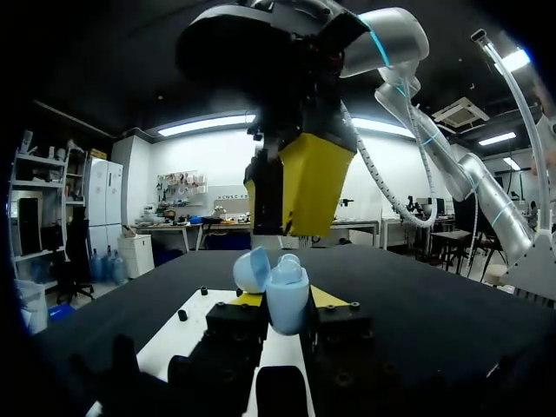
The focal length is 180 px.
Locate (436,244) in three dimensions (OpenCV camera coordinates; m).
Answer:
(2.771, 0.491, 2.657)

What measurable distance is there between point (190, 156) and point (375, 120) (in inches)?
137.74

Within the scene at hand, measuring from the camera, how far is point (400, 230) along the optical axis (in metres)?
3.224

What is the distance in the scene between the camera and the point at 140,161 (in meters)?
2.623

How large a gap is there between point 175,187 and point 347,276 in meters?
3.531

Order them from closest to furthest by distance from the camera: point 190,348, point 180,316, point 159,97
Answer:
point 190,348 → point 180,316 → point 159,97

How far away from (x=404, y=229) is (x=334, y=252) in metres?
3.426

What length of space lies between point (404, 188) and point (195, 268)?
12.779ft

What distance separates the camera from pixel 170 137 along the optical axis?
2.956 meters

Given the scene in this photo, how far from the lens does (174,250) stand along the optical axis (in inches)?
95.99

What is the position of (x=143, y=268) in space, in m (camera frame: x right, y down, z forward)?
(-2.087, 0.711, 1.908)

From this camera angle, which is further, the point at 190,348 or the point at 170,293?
the point at 170,293

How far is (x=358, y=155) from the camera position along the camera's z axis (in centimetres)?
318.6

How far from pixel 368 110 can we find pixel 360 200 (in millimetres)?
1713

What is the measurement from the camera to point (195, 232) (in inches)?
109.00

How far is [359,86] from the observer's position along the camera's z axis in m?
2.525

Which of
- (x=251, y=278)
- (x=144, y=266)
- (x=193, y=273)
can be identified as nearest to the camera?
(x=251, y=278)

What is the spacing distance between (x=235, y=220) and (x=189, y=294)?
2.566 meters

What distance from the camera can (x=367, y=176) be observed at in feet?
10.385

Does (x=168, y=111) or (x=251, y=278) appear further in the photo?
(x=168, y=111)

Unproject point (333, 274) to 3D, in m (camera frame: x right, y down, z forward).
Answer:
(0.092, 0.120, 0.378)

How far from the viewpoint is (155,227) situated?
2282 millimetres

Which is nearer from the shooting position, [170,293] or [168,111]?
[170,293]
